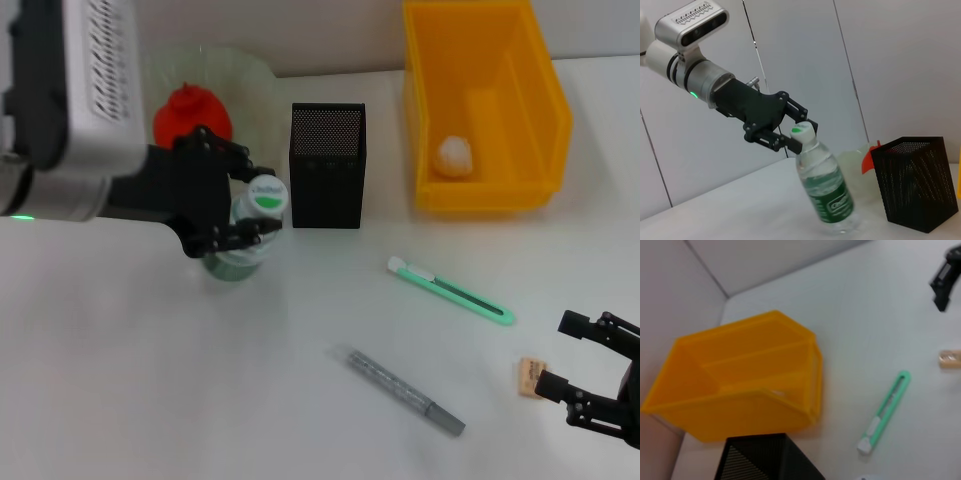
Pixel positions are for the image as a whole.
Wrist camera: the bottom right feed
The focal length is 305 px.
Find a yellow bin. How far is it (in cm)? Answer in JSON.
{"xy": [740, 385], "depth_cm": 53.3}
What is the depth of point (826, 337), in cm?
53.0
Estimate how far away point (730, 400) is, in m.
0.363
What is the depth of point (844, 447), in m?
0.381
